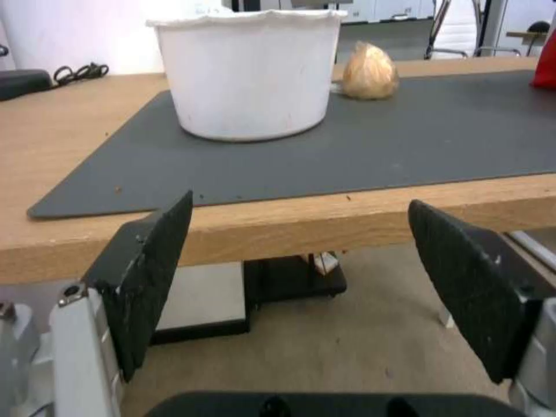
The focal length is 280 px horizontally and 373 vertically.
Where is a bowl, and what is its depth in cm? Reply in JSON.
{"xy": [247, 72], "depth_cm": 27.1}
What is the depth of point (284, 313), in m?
1.203
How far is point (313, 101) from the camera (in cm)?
31.8
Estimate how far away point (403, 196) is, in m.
0.217
